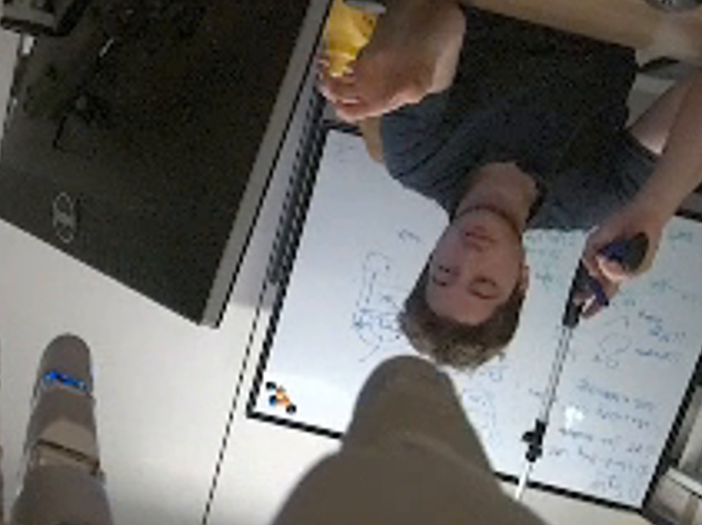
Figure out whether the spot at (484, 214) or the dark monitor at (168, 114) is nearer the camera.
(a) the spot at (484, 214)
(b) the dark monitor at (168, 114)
b
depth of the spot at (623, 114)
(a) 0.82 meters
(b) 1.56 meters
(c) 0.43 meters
b
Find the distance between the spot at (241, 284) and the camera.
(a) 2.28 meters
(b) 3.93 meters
a
